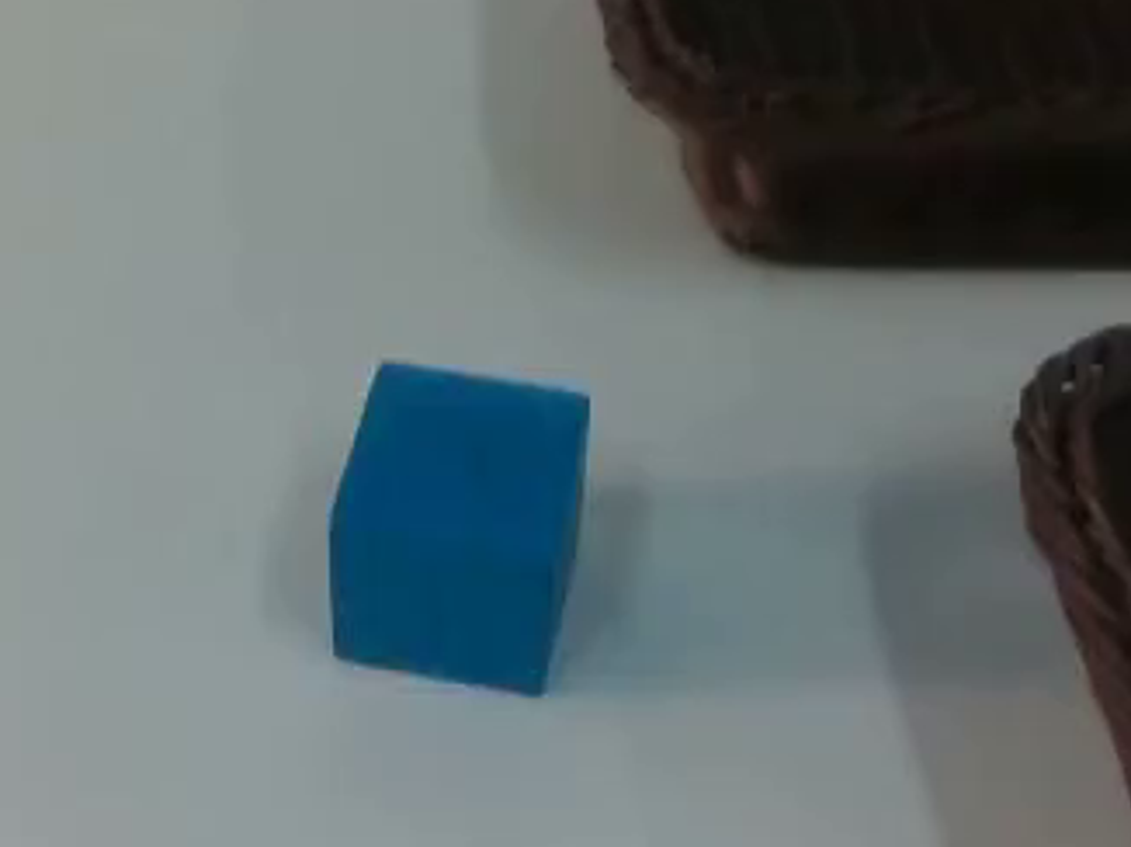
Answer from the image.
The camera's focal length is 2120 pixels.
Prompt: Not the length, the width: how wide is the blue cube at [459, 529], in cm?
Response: 5.1 cm.

